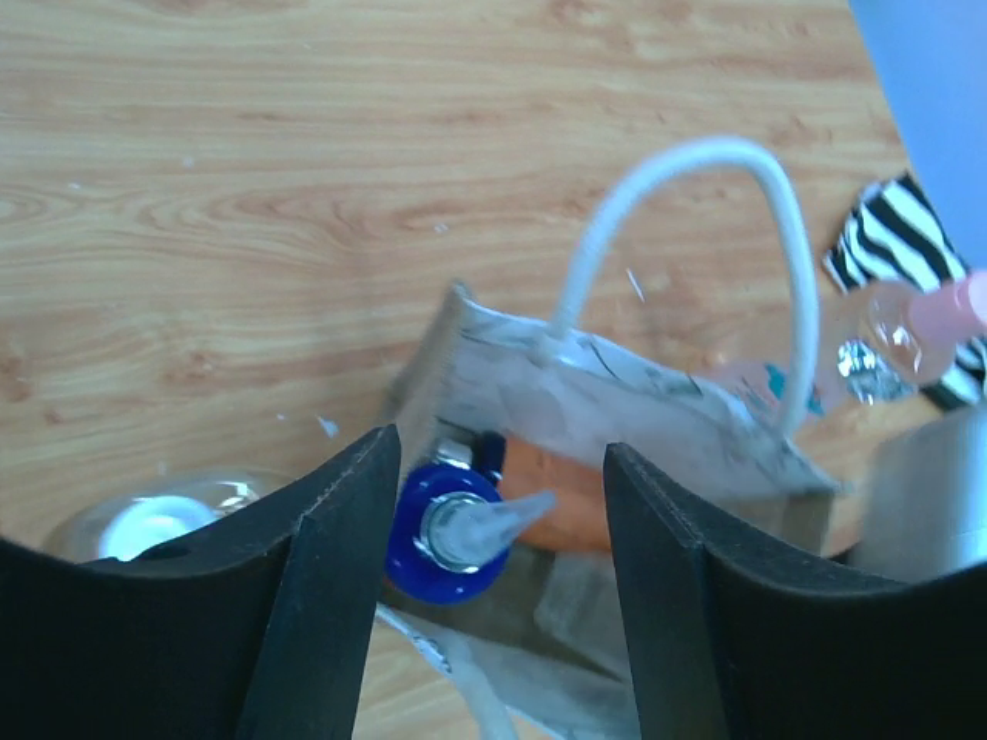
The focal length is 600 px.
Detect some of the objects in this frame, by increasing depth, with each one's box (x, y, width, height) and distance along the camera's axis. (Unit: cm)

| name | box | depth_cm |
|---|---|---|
| clear bottle with white cap | [43, 470, 248, 93] | 16.7 |
| blue bottle | [386, 462, 169, 142] | 20.6 |
| white paper bag | [384, 137, 455, 601] | 29.7 |
| clear bottle with pink cap | [692, 271, 295, 150] | 31.3 |
| black and white striped cloth | [824, 173, 163, 237] | 55.4 |

